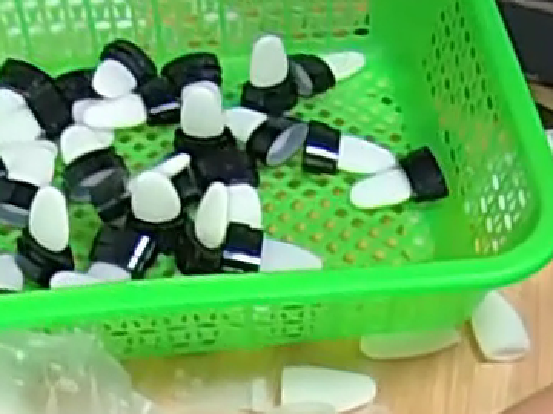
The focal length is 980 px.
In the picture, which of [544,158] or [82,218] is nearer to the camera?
[544,158]

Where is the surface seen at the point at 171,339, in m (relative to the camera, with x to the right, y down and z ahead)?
(-0.048, 0.061, 0.448)

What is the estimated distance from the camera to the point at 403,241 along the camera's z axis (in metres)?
0.510

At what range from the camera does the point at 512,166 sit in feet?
1.490

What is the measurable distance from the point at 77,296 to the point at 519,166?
20.6 centimetres

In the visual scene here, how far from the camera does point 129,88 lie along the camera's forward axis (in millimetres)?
580

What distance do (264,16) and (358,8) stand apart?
60 millimetres

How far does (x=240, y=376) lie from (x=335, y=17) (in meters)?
0.250

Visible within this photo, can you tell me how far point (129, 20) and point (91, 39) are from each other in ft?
0.089

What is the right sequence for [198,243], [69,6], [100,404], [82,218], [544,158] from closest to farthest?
1. [100,404]
2. [544,158]
3. [198,243]
4. [82,218]
5. [69,6]

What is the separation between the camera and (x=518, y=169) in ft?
1.468

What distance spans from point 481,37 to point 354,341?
0.172 meters

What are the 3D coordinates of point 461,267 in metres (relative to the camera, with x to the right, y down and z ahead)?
(0.075, 0.025, 0.392)

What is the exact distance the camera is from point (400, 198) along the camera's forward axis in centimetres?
51.8

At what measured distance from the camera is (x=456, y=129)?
523 mm

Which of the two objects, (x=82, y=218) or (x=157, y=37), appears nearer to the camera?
(x=82, y=218)

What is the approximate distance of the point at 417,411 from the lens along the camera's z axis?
0.443 m

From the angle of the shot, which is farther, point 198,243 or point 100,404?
point 198,243

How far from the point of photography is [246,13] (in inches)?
23.91

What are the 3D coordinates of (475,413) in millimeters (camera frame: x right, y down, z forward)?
(92, 96, 448)

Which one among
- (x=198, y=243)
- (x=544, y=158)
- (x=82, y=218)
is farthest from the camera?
(x=82, y=218)

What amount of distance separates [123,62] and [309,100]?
113 mm

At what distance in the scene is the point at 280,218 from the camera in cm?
52.6
